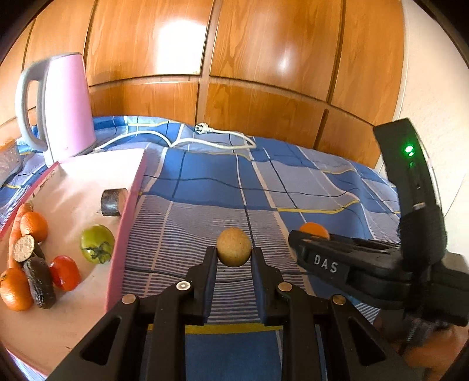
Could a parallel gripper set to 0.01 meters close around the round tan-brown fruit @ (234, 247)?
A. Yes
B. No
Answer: B. No
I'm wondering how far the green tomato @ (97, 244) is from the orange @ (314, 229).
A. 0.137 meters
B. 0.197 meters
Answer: B. 0.197 meters
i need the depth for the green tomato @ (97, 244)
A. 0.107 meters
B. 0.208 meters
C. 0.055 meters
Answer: A. 0.107 meters
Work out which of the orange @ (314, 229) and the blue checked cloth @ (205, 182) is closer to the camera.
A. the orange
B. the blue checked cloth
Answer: A. the orange
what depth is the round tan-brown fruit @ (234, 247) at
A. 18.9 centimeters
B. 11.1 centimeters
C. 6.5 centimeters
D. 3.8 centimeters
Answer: B. 11.1 centimeters
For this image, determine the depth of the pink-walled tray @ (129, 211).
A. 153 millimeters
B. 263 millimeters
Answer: A. 153 millimeters
